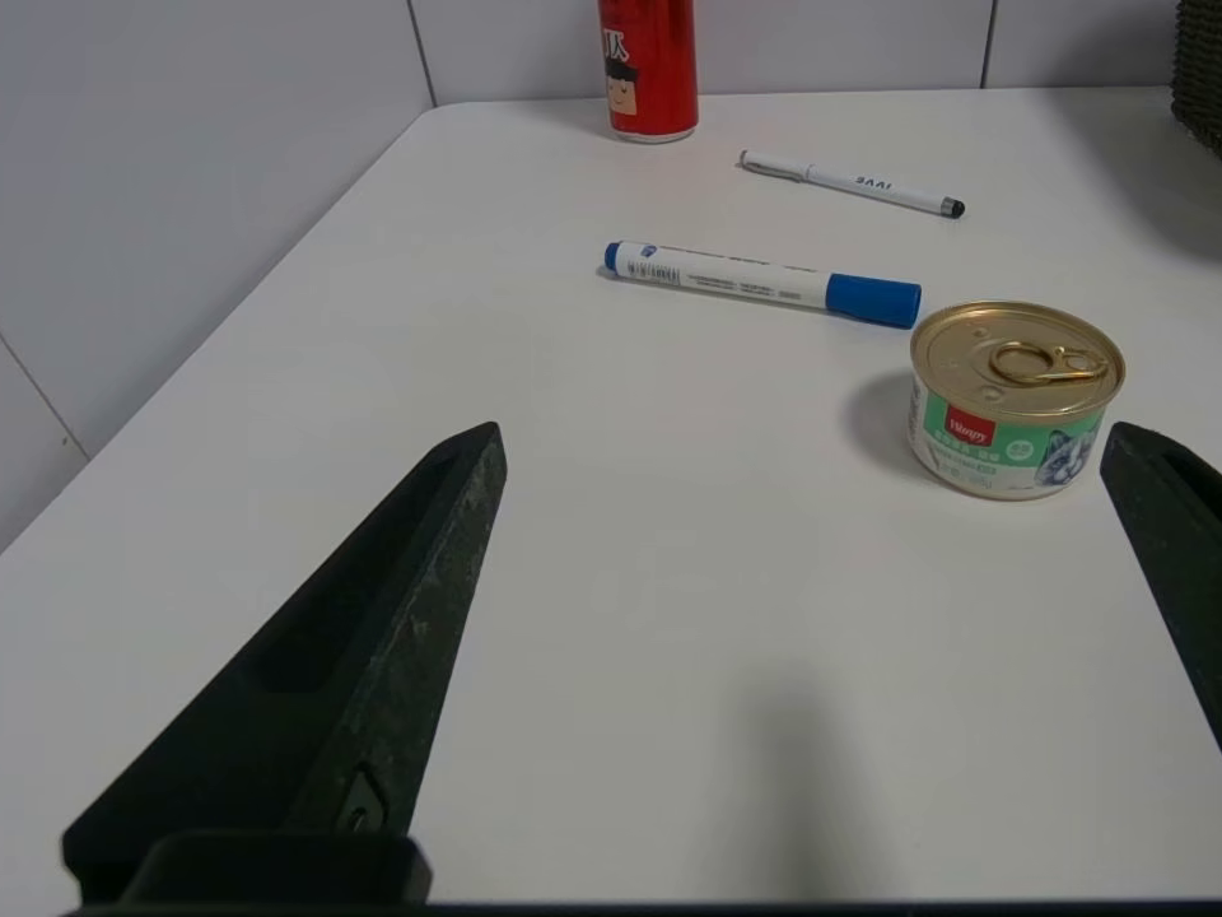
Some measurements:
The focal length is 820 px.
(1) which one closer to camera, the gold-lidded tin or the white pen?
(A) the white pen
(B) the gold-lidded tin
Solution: B
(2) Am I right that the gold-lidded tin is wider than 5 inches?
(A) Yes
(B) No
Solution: B
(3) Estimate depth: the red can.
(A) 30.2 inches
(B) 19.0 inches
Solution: B
